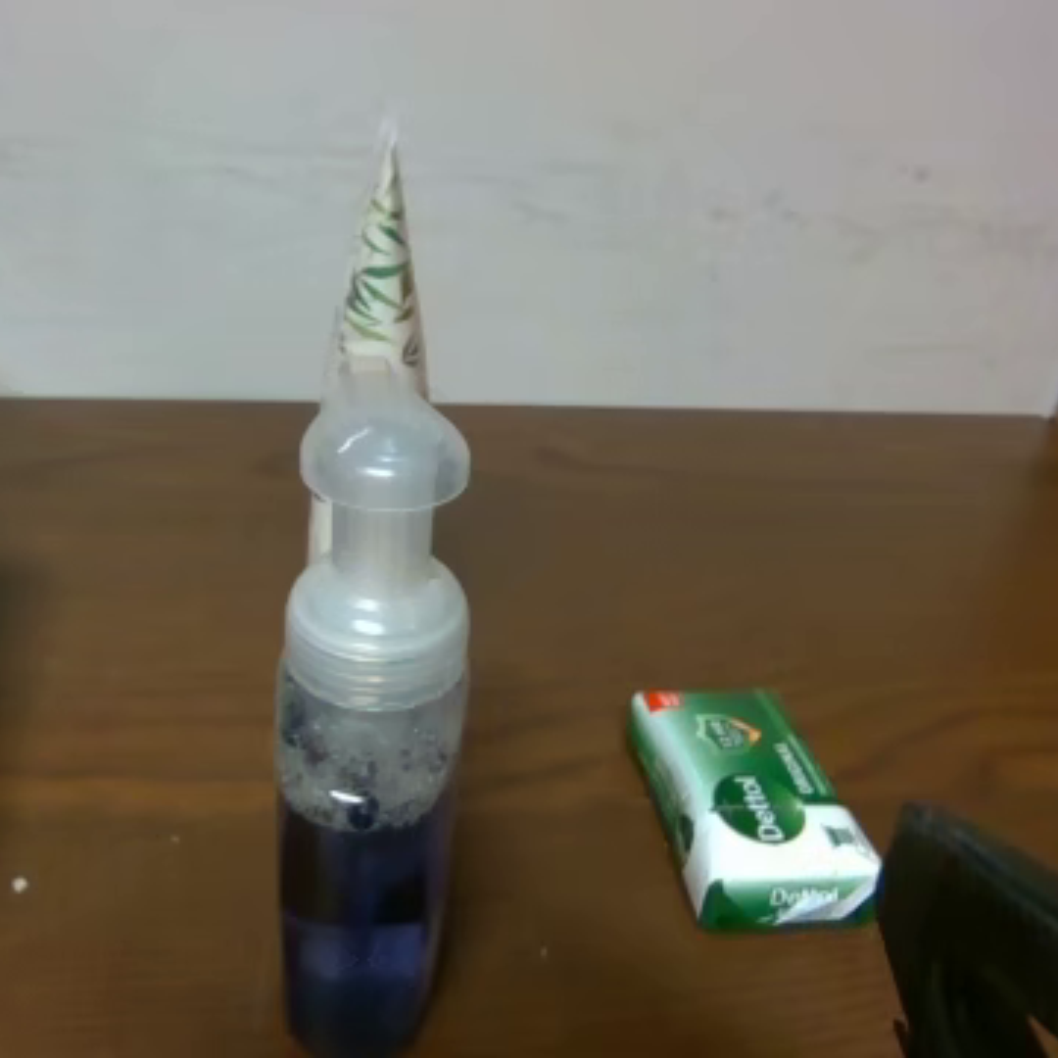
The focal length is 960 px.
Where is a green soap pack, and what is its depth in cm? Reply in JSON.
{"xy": [777, 856], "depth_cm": 28.1}
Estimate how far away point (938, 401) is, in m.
0.666
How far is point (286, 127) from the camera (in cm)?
52.7
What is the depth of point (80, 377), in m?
0.592
